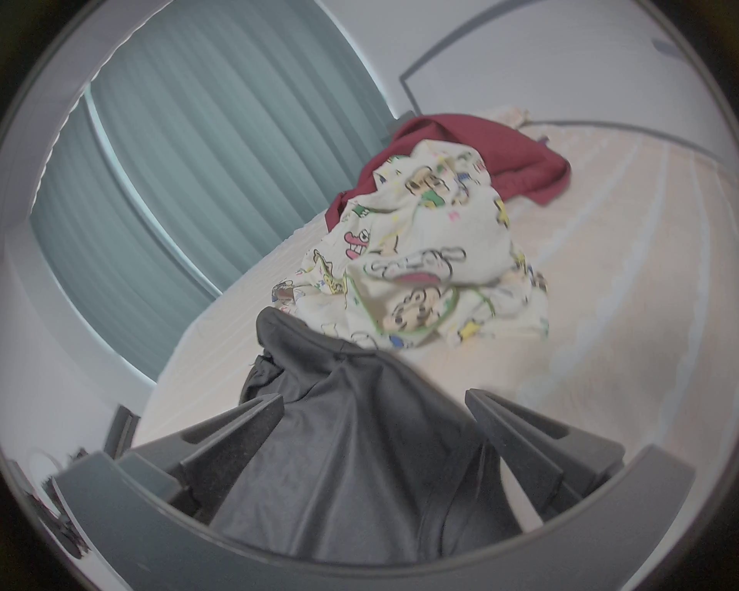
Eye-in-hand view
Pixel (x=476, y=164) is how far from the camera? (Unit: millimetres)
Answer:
~210 millimetres
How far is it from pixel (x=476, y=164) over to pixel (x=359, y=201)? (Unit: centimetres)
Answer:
~16.1 centimetres
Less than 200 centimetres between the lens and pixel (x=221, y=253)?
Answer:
yep
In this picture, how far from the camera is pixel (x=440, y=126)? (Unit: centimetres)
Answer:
~20.6 centimetres
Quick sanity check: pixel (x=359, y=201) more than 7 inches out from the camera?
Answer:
yep
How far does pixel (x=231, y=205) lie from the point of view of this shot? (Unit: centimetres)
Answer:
~108.7 centimetres
